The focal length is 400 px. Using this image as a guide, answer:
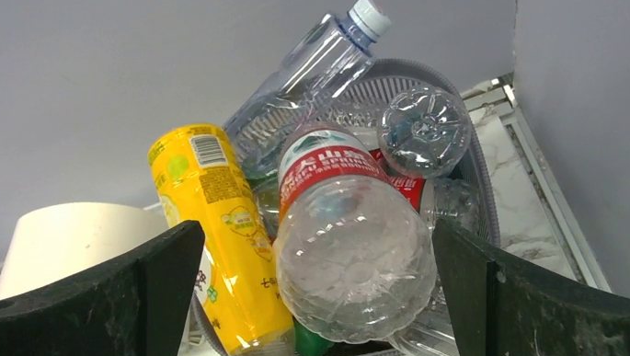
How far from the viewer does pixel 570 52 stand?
1.338 ft

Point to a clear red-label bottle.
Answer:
(350, 230)

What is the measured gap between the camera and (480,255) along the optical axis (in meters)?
0.102

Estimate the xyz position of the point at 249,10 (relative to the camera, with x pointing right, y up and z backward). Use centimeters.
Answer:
(-7.2, 18.6, -44.4)

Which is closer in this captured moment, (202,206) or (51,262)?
(202,206)

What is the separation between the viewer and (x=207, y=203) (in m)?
0.285

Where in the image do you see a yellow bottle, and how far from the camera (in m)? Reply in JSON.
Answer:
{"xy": [222, 230], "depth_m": 0.276}

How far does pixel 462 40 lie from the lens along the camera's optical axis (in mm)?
537

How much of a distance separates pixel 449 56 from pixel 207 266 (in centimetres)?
45.8

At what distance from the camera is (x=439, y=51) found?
1.799 ft

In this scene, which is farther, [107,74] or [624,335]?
[107,74]

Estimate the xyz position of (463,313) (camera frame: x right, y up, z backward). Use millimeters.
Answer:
(44, -40, -116)

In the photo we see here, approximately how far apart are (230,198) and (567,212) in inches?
19.15

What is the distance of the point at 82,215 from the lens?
0.516 metres

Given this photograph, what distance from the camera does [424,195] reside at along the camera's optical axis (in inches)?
10.92

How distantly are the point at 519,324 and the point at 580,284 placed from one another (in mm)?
16

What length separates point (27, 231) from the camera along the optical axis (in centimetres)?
52.3

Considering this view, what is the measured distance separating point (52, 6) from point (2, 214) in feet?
1.682

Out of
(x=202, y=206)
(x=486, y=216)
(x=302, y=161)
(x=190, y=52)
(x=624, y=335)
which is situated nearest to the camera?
(x=624, y=335)

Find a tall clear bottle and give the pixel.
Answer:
[309,83]
